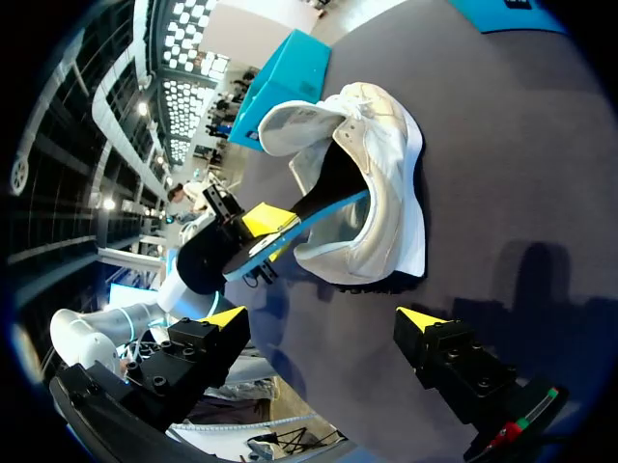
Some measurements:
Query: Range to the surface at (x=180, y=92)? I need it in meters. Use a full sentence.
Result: In this image, the depth of the surface at (x=180, y=92) is roughly 4.332 meters.
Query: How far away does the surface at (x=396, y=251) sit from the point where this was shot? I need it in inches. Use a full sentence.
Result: Looking through the camera, the surface at (x=396, y=251) is about 7.0 inches away.
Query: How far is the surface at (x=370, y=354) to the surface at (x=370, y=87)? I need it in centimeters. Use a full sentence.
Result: The distance of the surface at (x=370, y=354) from the surface at (x=370, y=87) is about 32.9 centimeters.
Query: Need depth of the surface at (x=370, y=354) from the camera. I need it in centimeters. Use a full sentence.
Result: From where the picture was taken, the surface at (x=370, y=354) is about 22.0 centimeters away.
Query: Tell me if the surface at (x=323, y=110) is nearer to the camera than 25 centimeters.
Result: yes
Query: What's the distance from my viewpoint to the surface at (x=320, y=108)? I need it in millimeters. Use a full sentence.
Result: Measured from the camera, the surface at (x=320, y=108) is 140 millimeters away.
